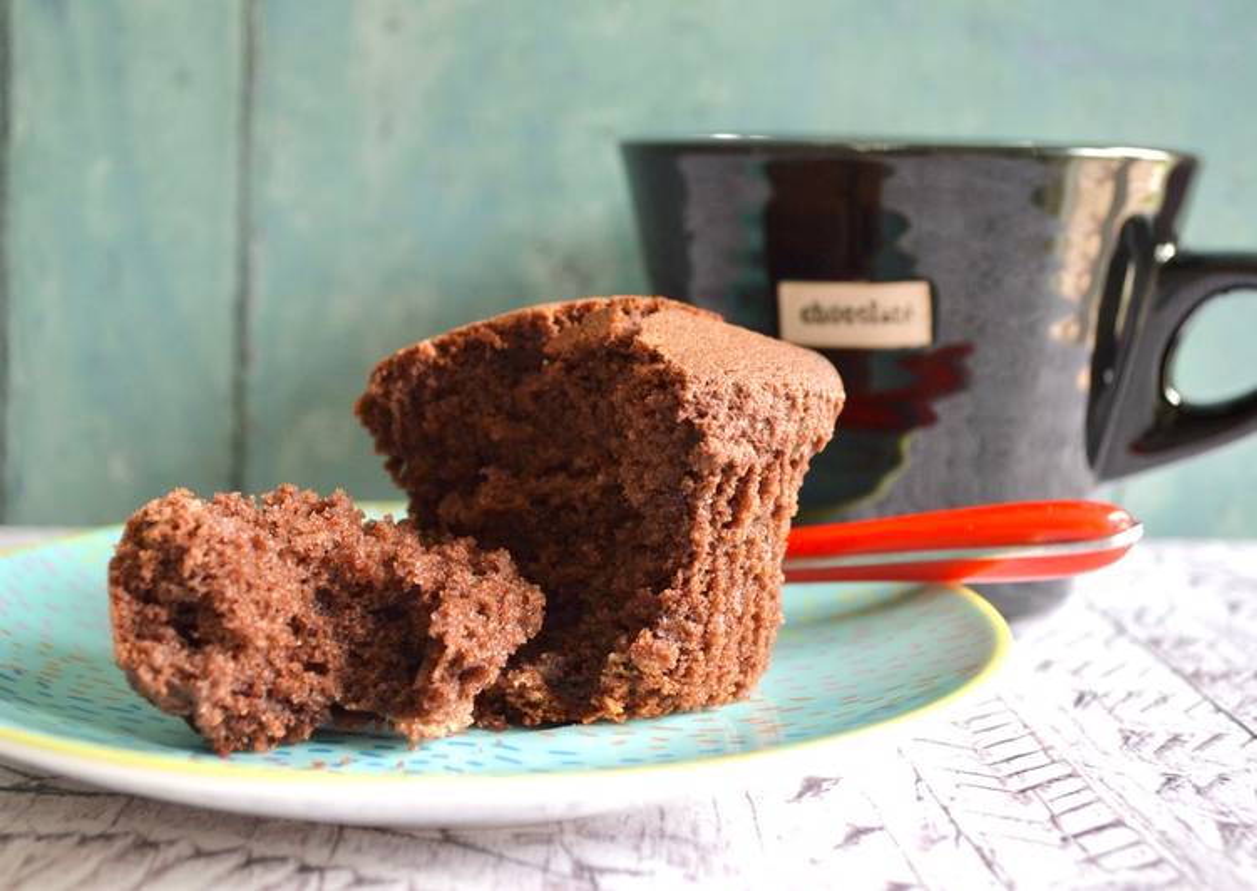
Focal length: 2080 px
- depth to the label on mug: 35.3 cm
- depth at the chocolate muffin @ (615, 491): 32.1 cm
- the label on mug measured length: 2.6 cm
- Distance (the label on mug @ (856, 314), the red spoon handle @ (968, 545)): 4.4 cm
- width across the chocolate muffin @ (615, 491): 6.8 cm
